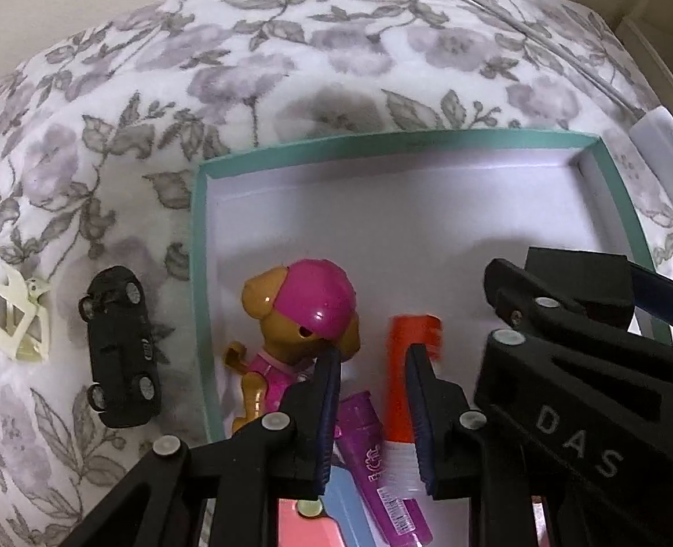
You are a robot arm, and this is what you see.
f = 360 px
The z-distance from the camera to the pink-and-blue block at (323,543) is 114 millimetres.
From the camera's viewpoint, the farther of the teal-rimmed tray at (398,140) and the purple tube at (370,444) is the teal-rimmed tray.
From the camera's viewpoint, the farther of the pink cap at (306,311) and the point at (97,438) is the point at (97,438).
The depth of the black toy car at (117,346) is 134 millimetres.
